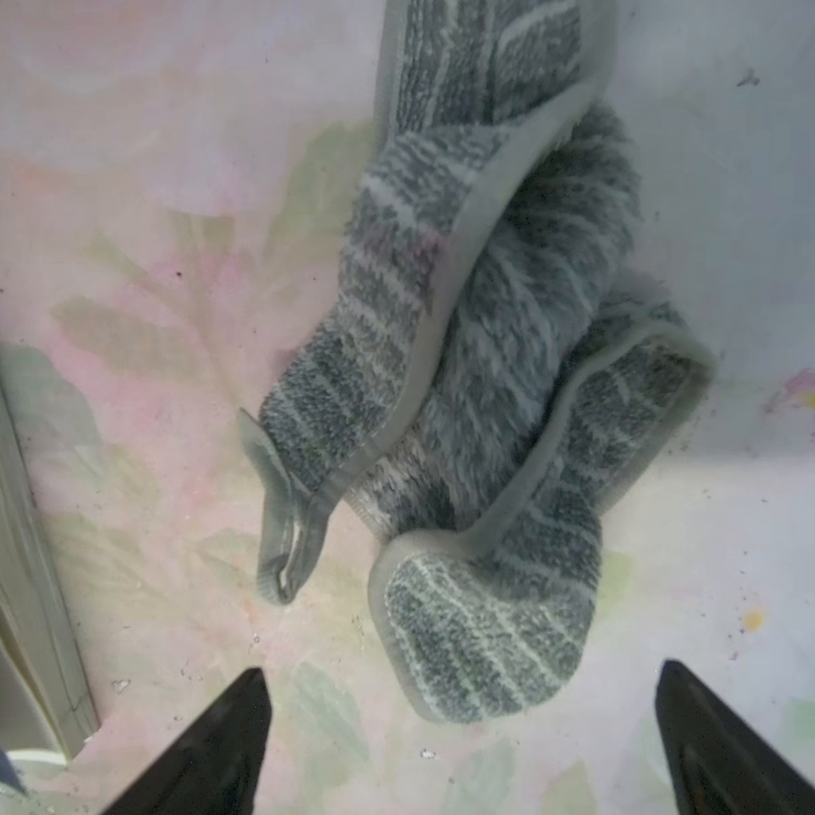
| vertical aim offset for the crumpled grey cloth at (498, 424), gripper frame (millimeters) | up 41 |
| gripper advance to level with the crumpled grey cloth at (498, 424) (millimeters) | 27 |
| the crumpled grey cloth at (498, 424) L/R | right |
